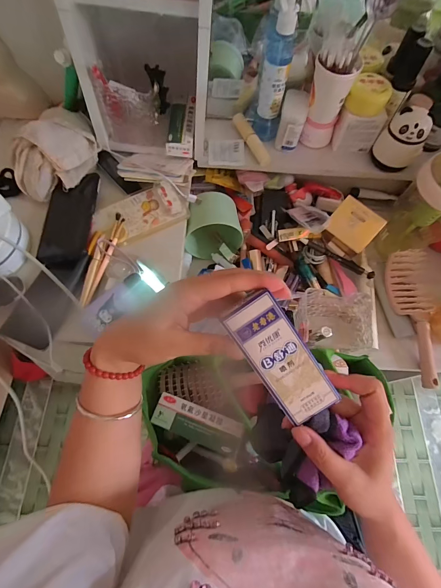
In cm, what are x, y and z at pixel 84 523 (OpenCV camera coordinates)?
(-11.8, 20.0, 25.8)

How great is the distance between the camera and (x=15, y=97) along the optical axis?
1.780 ft

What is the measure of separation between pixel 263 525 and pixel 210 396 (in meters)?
0.213

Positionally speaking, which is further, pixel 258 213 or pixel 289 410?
pixel 258 213

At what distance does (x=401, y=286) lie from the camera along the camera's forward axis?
0.539 m

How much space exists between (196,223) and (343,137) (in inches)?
12.32

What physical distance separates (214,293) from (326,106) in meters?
0.444

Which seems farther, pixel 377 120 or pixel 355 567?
pixel 377 120

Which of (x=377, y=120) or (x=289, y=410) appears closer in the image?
(x=289, y=410)

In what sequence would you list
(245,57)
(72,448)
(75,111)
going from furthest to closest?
(245,57), (75,111), (72,448)

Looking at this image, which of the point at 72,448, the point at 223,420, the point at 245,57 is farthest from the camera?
the point at 245,57

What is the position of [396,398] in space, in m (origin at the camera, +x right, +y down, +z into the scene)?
(0.648, 0.384, 1.091)

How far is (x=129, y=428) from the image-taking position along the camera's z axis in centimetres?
28.5

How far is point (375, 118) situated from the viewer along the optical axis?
1.682 feet

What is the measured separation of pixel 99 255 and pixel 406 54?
57.7cm

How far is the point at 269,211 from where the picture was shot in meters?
0.579

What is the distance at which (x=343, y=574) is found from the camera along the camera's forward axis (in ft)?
0.700

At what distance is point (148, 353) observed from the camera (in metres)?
0.243

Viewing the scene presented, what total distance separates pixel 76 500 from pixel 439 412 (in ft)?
4.106

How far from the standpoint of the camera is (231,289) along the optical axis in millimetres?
234

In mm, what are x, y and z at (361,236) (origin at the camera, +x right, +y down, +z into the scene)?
(249, -101, 523)

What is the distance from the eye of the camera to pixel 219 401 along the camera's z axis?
45.2 cm

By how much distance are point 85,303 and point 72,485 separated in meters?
0.225
